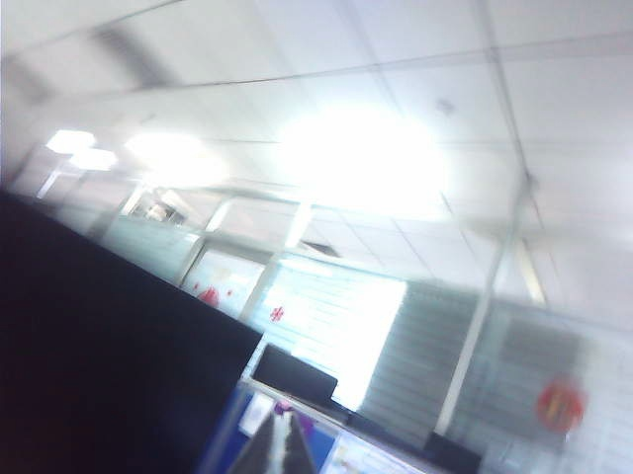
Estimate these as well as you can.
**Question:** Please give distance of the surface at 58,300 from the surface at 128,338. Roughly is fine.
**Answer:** ~11 cm.

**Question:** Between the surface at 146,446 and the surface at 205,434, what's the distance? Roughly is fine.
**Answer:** ~11 cm.

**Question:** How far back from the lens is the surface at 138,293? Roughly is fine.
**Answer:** ~63 cm.

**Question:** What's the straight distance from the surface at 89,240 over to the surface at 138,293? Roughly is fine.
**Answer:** ~10 cm.

